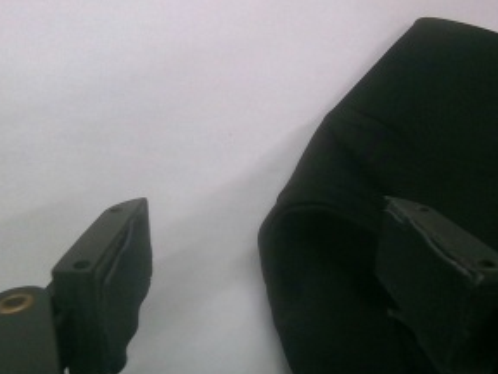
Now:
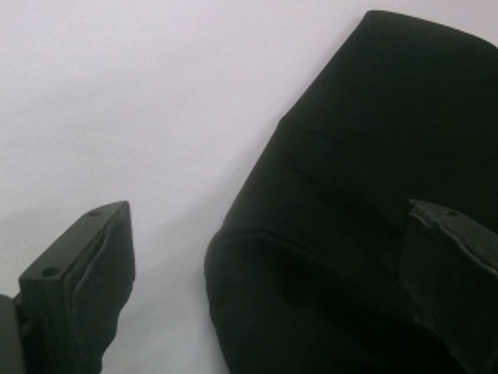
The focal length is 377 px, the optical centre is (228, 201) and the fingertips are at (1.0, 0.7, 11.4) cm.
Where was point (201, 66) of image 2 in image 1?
[253, 63]
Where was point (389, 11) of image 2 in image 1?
[441, 18]
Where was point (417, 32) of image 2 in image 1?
[466, 38]
